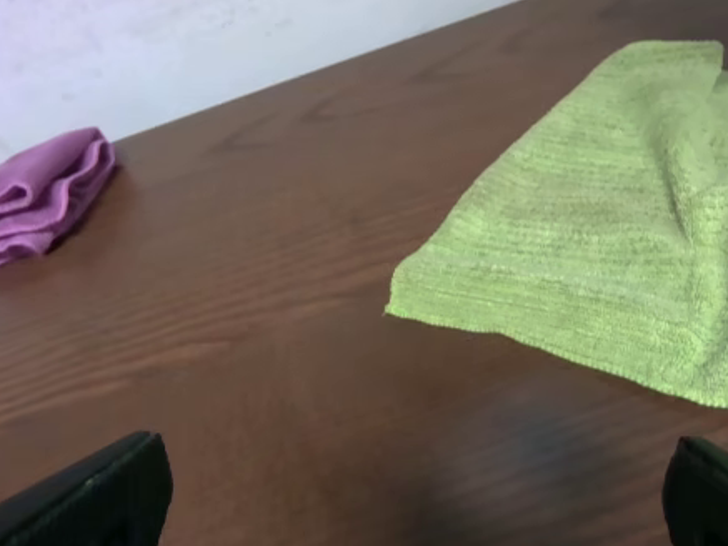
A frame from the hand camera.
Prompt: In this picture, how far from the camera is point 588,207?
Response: 32.5cm

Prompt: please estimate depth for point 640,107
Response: 38.5cm

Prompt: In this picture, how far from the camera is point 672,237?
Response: 28.8cm

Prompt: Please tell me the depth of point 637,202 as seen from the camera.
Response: 31.6cm

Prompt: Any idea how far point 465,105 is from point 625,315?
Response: 25.6cm

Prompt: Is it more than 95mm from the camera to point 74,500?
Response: no

